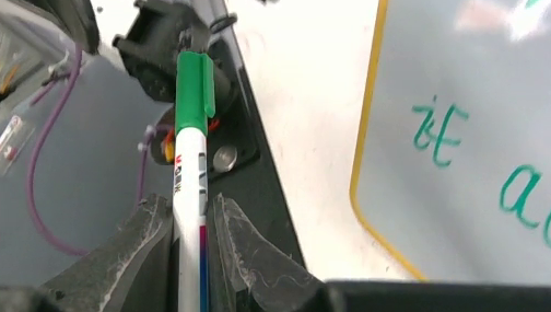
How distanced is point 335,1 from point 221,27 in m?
0.144

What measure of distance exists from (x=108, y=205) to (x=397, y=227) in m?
0.369

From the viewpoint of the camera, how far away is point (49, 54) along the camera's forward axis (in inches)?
29.56

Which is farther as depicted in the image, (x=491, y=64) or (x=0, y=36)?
(x=0, y=36)

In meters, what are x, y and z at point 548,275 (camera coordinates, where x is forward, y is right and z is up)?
(0.261, 0.134, -0.059)

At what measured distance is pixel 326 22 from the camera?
53.6 centimetres

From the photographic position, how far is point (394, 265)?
0.382 meters

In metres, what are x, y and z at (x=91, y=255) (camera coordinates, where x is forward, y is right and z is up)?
(0.088, -0.036, -0.019)

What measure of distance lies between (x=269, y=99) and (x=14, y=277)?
16.70 inches

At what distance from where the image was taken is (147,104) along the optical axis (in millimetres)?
631

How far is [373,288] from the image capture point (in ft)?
0.112

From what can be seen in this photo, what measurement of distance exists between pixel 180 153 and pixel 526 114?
174mm

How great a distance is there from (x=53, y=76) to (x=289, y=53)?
0.458m

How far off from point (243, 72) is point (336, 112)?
0.460ft

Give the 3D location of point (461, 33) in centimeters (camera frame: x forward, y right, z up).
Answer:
(25.4, 9.2, 6.2)

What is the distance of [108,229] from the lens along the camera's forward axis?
554mm

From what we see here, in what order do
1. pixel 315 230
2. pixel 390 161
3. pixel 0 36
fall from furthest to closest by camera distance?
pixel 0 36
pixel 315 230
pixel 390 161

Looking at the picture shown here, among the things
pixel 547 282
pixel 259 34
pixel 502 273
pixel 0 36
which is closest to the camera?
pixel 547 282

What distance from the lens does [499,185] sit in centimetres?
26.7

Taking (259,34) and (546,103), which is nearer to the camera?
(546,103)

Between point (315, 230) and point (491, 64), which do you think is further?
point (315, 230)

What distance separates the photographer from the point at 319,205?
43.6 centimetres

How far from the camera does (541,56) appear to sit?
22.5 centimetres
